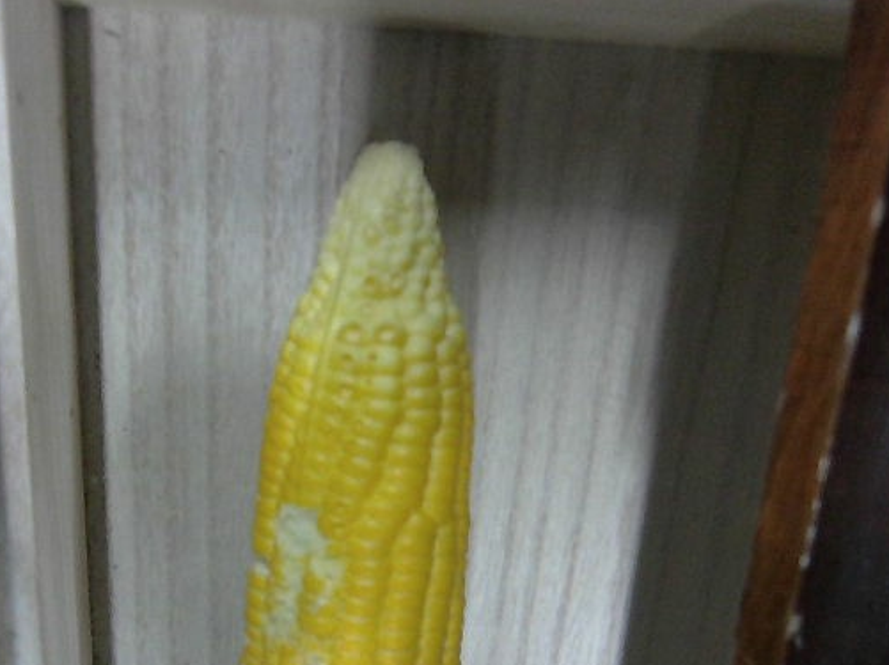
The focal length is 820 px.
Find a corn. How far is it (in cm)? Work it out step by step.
Position in the image: (355, 586)
Edges: (259, 491), (468, 507)
Apparent size = sqrt((468 - 259)^2 + (507 - 491)^2) = 210 px
Real size ≈ 3.6 cm
Distance = focal length * real size / apparent size = 820 * 3.6 / 210 = 14.1 cm
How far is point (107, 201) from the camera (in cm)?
17.6
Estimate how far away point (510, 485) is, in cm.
19.8
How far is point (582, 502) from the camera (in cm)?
20.0
